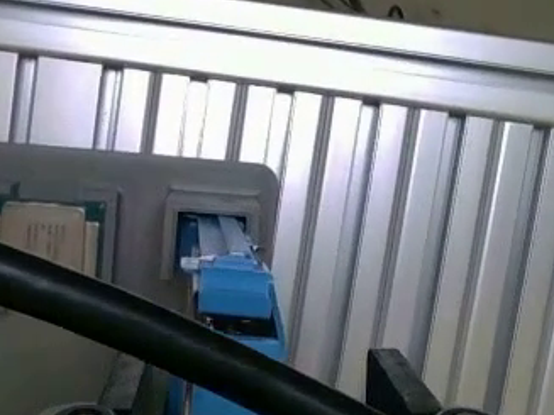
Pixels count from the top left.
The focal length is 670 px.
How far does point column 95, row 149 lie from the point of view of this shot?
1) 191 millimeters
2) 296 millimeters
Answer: 2)
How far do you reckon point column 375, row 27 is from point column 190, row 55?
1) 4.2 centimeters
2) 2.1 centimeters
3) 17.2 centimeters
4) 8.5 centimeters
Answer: 4)
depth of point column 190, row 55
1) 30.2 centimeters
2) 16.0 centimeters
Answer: 1)
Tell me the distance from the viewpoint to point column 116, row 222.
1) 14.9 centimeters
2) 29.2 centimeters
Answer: 2)
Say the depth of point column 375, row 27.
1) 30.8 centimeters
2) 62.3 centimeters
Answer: 1)
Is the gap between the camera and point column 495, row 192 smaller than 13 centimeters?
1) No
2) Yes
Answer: 1)
